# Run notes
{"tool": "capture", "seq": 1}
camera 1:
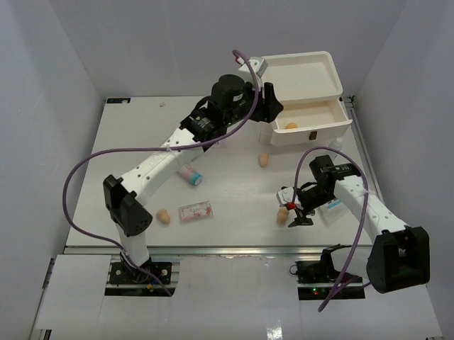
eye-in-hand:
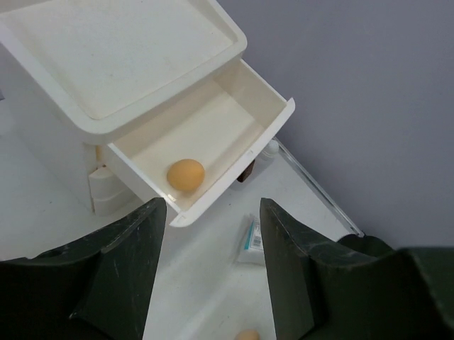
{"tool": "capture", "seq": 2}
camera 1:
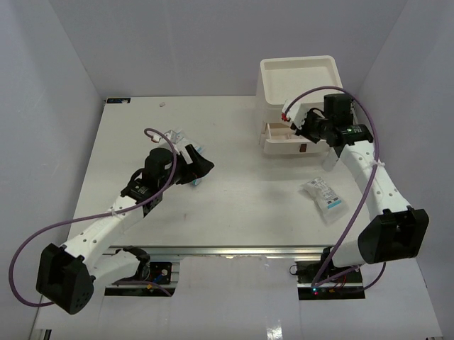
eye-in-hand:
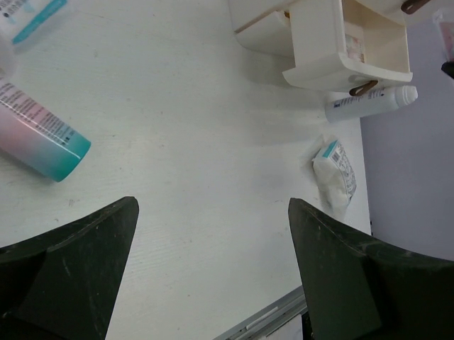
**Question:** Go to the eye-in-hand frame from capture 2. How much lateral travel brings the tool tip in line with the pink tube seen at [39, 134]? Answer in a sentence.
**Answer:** I need to move sideways to line up with the pink tube seen at [39, 134], and the move is 13.4 cm to the left.

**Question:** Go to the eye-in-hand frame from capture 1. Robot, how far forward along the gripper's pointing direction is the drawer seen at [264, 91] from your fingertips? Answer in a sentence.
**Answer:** The along-axis distance from the fingertips to the drawer seen at [264, 91] works out to 27.5 cm.

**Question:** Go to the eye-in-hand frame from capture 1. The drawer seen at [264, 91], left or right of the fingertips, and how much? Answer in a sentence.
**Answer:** The horizontal offset in the image from the tool tip to the drawer seen at [264, 91] is 6.7 cm to the right.

